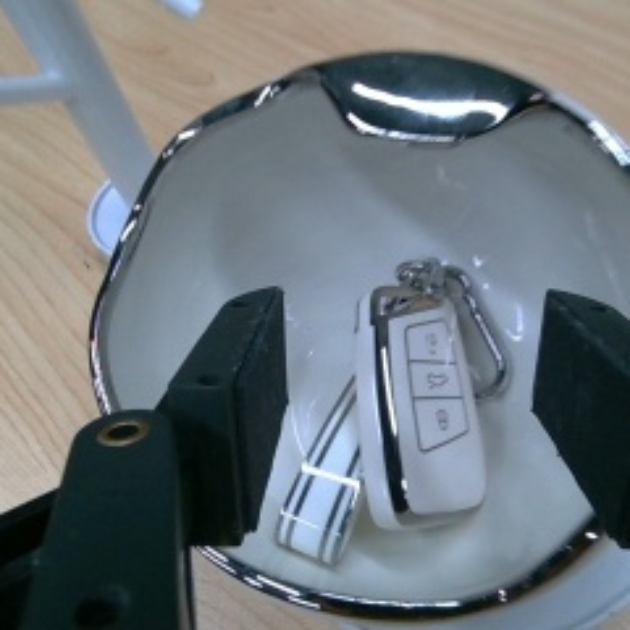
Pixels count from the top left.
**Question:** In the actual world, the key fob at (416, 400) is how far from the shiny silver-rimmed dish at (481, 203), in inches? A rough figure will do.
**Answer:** ~2 inches

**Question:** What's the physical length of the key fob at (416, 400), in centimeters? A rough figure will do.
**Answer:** ~6 centimeters

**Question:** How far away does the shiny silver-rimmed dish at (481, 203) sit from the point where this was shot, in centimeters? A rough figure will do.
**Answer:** ~16 centimeters

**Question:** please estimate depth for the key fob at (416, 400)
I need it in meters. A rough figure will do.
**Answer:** ~0.15 meters

